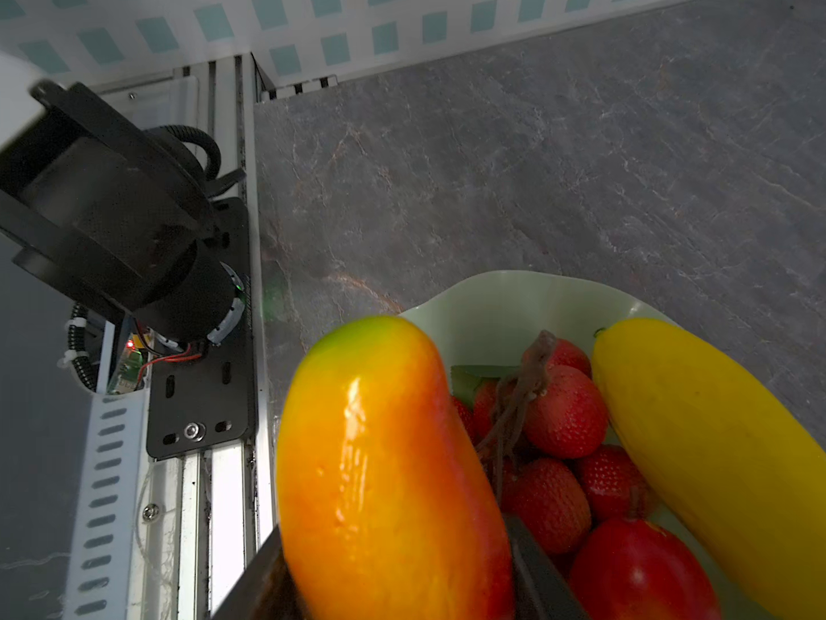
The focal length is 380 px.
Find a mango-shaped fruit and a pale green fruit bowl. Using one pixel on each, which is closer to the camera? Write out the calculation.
Mango-shaped fruit: pixel (393, 528), depth ≈ 6.9 cm
Pale green fruit bowl: pixel (484, 319), depth ≈ 22.5 cm
Comparison: 6.9 < 22.5
Answer: mango-shaped fruit
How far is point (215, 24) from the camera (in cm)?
40.9
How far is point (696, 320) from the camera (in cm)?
26.7
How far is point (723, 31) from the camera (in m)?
0.39
